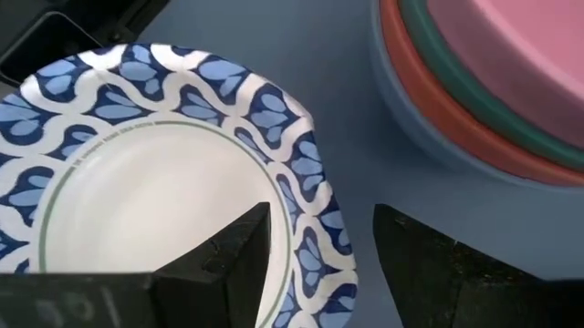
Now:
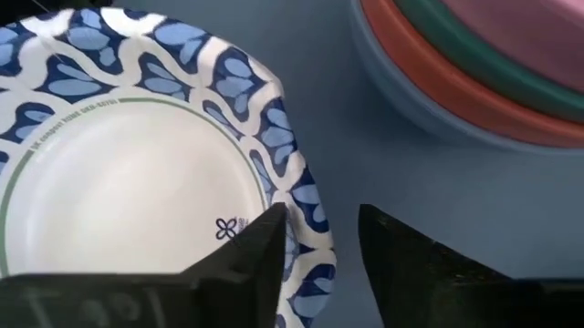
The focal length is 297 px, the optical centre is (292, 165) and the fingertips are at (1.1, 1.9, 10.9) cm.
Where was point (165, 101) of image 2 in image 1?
[198, 125]
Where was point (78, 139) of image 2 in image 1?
[115, 157]
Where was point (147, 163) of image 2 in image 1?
[180, 182]
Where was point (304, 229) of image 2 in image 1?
[330, 252]
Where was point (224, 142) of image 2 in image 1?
[251, 164]
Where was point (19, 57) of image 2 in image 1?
[75, 87]
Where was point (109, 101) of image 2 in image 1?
[146, 123]
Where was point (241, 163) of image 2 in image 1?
[267, 184]
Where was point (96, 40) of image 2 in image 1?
[144, 73]
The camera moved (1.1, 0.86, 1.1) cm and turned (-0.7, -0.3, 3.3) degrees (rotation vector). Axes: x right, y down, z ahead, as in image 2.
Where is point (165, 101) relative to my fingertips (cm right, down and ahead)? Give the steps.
Match in image 1: (198, 125)
Lens distortion: small
With the camera's turn undone = (198, 125) rotated by (0.7, 0.3, -3.3) degrees = (197, 127)
Shift in x = 197 - 165 = 32 px
Pixels from centre = 197 - 292 = -95 px
Depth = (focal length × move right - pixels from centre × move ahead) / shift = (297 × 1.1 - (-95) × 1.1) / 32 = (326.7 - (-104.5)) / 32 = 431.2 / 32 = 13.5 cm
Right of the camera = (x - centre x) × depth / focal length = (165 - 292) × 13.5 / 297 = -5.8 cm
Down from the camera = (y - centre y) × depth / focal length = (101 - 165) × 13.5 / 297 = -2.9 cm
Offset = (right, down, depth) - fingertips = (-5.8, -2.9, 13.5) - (1.1, 1.9, 10.9) = (-6.9, -4.8, 2.6) cm
Would closing now pinch that exact spot? no
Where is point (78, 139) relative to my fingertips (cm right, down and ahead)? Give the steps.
Match in image 1: (115, 157)
Lens distortion: small
With the camera's turn undone = (115, 157) rotated by (0.7, 0.3, -3.3) degrees = (117, 164)
Shift in x = 117 - 78 = 39 px
Pixels from centre = 117 - 292 = -175 px
Depth = (focal length × move right - pixels from centre × move ahead) / shift = (297 × 1.1 - (-175) × 1.1) / 39 = (326.7 - (-192.5)) / 39 = 519.2 / 39 = 13.3 cm
Right of the camera = (x - centre x) × depth / focal length = (78 - 292) × 13.3 / 297 = -9.6 cm
Down from the camera = (y - centre y) × depth / focal length = (139 - 165) × 13.3 / 297 = -1.2 cm
Offset = (right, down, depth) - fingertips = (-9.6, -1.2, 13.3) - (1.1, 1.9, 10.9) = (-10.7, -3.1, 2.4) cm
Would closing now pinch that exact spot? no
